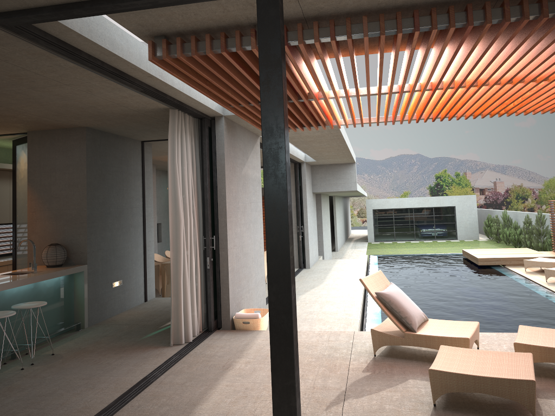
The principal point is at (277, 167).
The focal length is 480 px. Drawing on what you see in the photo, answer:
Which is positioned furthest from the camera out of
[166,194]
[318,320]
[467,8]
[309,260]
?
[166,194]

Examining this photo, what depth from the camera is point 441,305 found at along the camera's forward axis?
8.84m

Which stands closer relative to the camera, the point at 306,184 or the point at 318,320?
the point at 318,320

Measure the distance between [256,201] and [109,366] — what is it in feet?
12.7

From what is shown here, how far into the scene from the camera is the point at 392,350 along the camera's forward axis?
538 cm

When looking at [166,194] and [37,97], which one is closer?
[37,97]

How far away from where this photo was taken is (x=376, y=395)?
4.14 meters

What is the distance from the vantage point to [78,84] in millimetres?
4810

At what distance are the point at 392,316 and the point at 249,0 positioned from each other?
3.69m

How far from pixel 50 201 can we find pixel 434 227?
1063 inches

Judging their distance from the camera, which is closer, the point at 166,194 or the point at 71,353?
the point at 71,353

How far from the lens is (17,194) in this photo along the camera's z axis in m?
7.96

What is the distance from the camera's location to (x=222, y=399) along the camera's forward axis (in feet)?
13.8

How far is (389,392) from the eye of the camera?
418 cm

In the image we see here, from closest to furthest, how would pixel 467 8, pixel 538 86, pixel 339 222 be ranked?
pixel 467 8, pixel 538 86, pixel 339 222

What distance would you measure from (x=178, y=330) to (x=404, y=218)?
26.7 meters

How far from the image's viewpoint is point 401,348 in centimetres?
542

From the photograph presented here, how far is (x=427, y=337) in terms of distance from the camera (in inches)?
193

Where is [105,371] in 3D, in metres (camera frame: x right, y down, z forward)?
(-1.79, 2.13, 5.01)

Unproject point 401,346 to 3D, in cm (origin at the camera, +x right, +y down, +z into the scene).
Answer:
(142, 205, 548)

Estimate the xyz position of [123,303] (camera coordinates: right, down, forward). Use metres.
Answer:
(-2.56, 2.25, 7.97)

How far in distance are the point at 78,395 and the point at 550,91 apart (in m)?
5.77

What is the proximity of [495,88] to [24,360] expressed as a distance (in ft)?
19.9
